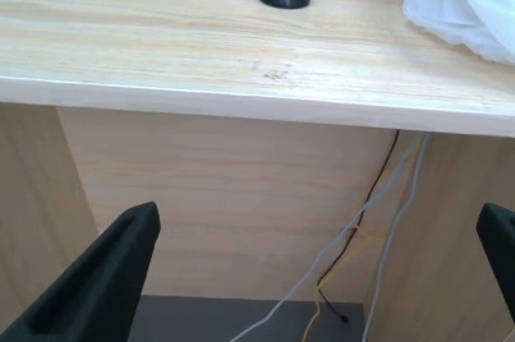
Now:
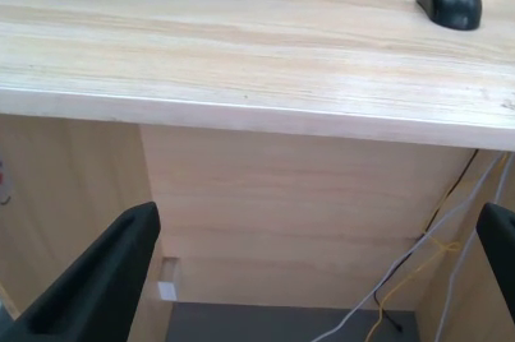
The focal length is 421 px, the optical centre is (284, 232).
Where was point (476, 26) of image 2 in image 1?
[304, 4]
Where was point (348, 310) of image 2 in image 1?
[293, 302]
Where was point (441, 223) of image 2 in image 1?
[371, 214]
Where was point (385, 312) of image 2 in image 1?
[324, 303]
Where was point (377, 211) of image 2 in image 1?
[306, 201]
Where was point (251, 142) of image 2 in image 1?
[169, 132]
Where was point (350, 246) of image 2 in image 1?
[286, 237]
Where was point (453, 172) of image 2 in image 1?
[375, 162]
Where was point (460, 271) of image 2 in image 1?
[391, 261]
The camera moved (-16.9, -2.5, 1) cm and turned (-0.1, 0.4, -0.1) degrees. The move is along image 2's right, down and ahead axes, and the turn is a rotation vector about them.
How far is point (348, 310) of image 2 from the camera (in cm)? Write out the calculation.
Match in image 1: (293, 302)
Lens distortion: small
With the camera's turn undone = (293, 302) rotated by (0.1, -0.4, 0.1) degrees = (290, 301)
Disparity in x = 290 - 348 = -58 px
Pixels from centre = 290 - 284 = 6 px
Depth = (focal length × move right - pixels from centre × move ahead) / disparity = (421 × (-16.9) - 6 × 1) / (-58) = (-7114.9 - 6) / (-58) = -7120.9 / (-58) = 122.8 cm
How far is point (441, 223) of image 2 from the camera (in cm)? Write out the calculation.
Match in image 1: (371, 214)
Lens distortion: small
With the camera's turn undone = (371, 214) rotated by (0.1, -0.4, 0.1) degrees = (368, 213)
Disparity in x = 368 - 441 = -73 px
Pixels from centre = 368 - 284 = 84 px
Depth = (focal length × move right - pixels from centre × move ahead) / disparity = (421 × (-16.9) - 84 × 1) / (-73) = (-7114.9 - 84) / (-73) = -7198.9 / (-73) = 98.6 cm
